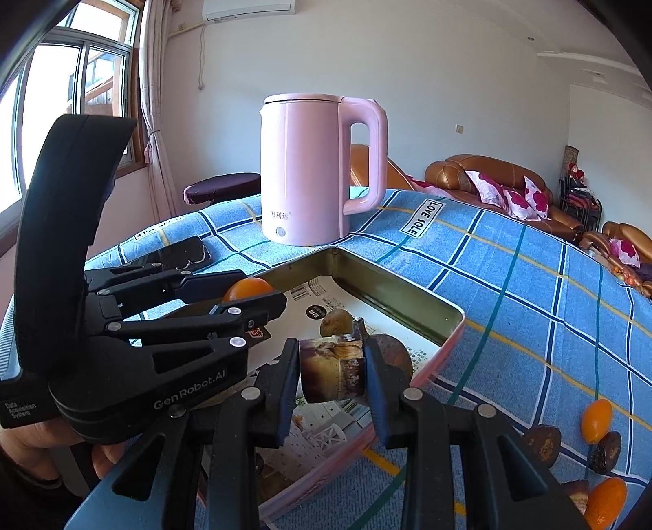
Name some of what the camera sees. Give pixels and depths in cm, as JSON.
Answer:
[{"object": "tray", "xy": [399, 292], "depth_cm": 20.9}]

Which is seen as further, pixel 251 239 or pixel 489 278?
pixel 251 239

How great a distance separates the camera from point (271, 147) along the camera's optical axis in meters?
0.30

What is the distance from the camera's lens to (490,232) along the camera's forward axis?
31.0 cm

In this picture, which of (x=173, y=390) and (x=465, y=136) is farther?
(x=465, y=136)

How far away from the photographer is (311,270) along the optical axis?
248 millimetres

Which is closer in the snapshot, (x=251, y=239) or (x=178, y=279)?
(x=178, y=279)

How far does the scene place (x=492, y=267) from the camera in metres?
0.28

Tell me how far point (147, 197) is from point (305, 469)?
213.1cm

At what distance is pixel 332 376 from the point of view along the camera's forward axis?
102mm

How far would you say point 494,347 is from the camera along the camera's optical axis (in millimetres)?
187

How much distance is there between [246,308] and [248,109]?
2224 millimetres

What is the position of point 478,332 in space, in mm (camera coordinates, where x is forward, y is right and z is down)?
(205, 142, 49)

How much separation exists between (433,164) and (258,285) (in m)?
2.54

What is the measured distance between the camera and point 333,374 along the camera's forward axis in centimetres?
10.2

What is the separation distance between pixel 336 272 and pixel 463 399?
0.18 metres

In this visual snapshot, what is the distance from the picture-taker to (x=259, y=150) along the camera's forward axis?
1.90m

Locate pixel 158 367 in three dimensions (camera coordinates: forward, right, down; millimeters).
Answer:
(71, -62, 31)
